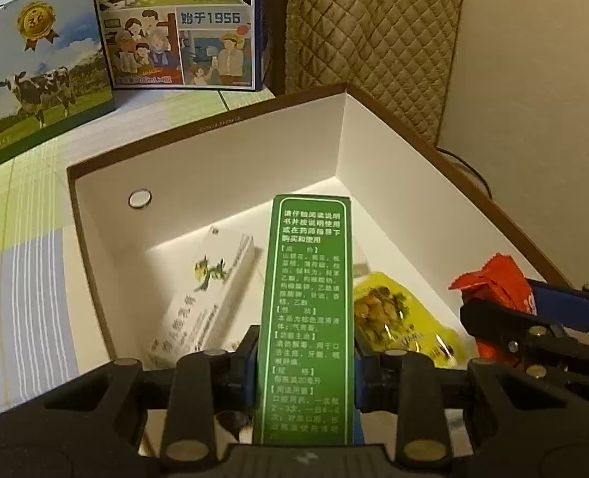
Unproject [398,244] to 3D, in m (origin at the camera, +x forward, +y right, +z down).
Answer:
(0.355, 0.093, 0.005)

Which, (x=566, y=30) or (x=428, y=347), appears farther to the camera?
(x=566, y=30)

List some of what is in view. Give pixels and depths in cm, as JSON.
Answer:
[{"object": "yellow snack packet", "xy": [394, 319], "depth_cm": 30.0}]

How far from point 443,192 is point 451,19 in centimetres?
59.7

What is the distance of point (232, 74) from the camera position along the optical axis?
19.36 inches

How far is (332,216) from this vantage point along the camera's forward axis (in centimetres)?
14.3

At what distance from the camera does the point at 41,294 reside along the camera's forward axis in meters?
0.314

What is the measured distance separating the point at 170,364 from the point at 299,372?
17.6cm

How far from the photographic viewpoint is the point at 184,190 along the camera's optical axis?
0.322 meters

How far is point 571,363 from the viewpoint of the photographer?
4.12 inches

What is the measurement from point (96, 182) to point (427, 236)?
0.841 feet

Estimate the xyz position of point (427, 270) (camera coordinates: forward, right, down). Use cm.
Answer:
(33.0, 11.2, 2.6)

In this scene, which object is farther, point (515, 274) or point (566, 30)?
point (566, 30)

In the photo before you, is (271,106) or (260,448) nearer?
(260,448)

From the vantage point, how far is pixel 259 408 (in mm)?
109

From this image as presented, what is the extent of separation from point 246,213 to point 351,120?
0.422 feet

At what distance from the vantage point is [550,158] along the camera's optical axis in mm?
645

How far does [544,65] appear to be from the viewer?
57.3 centimetres
